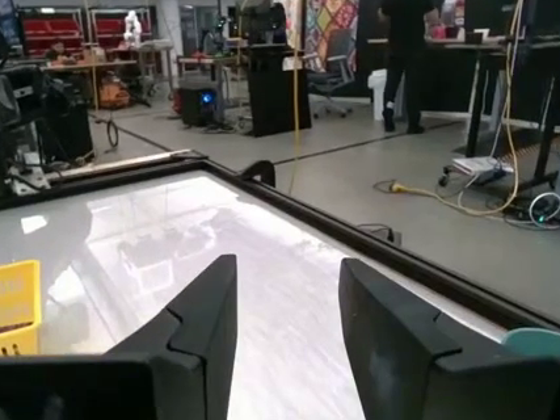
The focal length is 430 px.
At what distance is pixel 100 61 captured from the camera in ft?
13.52

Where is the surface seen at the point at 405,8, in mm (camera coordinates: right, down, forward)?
(976, -1575, 3374)

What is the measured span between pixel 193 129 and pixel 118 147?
37.98 inches

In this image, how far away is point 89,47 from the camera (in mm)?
4059

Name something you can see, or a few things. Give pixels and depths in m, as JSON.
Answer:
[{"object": "standing person", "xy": [405, 25], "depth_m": 3.435}, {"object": "concrete floor", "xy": [350, 181], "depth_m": 2.675}]

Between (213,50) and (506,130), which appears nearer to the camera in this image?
(506,130)

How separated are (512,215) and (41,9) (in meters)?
4.26

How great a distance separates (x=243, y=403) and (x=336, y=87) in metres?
4.47

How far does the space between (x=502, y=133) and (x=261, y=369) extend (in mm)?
3254

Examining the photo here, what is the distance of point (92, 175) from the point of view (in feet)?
2.44

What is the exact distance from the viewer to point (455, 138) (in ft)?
12.28

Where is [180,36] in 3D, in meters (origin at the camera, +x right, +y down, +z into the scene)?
(-1.048, -1.819, 4.358)

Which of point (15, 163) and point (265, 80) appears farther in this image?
point (265, 80)

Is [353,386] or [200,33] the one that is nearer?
[353,386]

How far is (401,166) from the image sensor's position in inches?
117.46

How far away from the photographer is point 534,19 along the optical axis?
2355mm

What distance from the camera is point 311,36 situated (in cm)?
433.7

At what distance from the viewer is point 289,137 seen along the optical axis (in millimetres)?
3692
